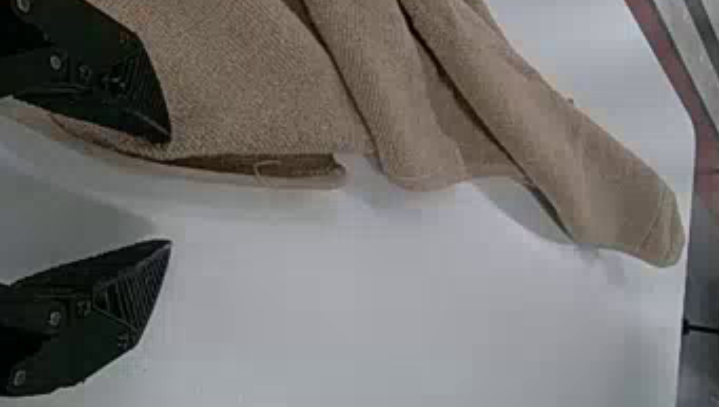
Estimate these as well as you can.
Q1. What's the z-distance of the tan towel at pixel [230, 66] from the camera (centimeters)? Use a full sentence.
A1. In camera coordinates, the tan towel at pixel [230, 66] has a depth of 21.6 centimeters.

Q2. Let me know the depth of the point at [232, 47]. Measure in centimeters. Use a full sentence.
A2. The distance between the lens and the point at [232, 47] is 21.6 centimeters.

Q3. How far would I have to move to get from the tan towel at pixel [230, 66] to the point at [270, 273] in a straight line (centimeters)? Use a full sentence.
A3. Measured in 3D, the distance from the tan towel at pixel [230, 66] to the point at [270, 273] is 10.9 centimeters.

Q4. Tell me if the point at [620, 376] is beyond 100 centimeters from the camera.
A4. No.

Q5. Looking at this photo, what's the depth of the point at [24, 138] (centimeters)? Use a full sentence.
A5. The point at [24, 138] has a depth from the camera of 17.3 centimeters.

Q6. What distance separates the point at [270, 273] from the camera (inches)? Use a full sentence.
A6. Measured from the camera, the point at [270, 273] is 9.6 inches away.

